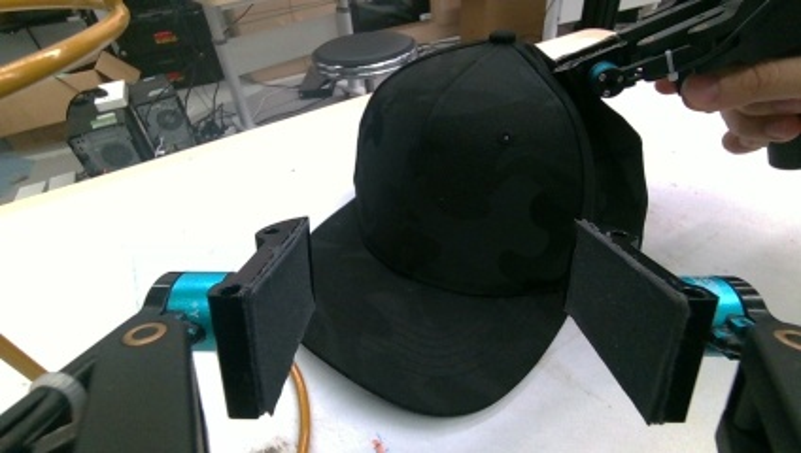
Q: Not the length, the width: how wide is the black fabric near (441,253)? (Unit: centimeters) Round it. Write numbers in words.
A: Nineteen centimetres.
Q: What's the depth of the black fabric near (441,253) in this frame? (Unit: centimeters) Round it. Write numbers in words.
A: Twenty-four centimetres.
